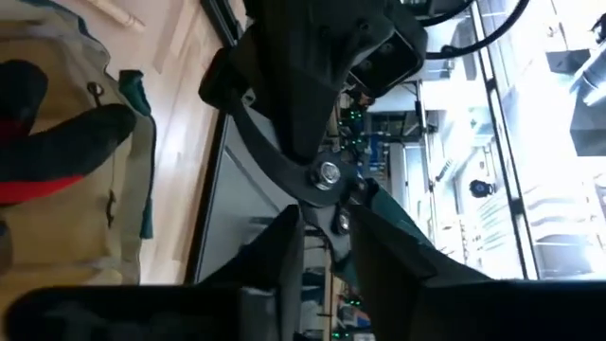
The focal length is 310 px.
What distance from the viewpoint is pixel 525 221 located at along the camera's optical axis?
110.09 inches

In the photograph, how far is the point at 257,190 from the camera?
329.2 cm

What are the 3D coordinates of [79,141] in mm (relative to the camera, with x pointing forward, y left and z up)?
(152, 111, 13)

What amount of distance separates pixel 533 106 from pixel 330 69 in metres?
3.495

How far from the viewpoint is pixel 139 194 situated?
0.212 m

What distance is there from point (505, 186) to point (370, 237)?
345.6cm

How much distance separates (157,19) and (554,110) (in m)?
3.318

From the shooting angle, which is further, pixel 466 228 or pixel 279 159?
pixel 466 228

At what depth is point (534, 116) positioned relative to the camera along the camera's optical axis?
2836 millimetres

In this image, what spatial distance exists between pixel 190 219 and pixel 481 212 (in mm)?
3938

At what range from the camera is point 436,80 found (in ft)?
12.858

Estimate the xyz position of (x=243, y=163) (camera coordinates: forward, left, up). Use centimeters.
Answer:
(296.0, 55.0, 4.9)

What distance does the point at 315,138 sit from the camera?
130 millimetres

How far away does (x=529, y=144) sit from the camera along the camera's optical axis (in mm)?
2837

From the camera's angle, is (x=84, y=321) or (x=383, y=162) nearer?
(x=84, y=321)

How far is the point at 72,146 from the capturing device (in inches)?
5.93

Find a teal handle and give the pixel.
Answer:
[398, 225]

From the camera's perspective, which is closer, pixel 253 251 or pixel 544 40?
pixel 253 251
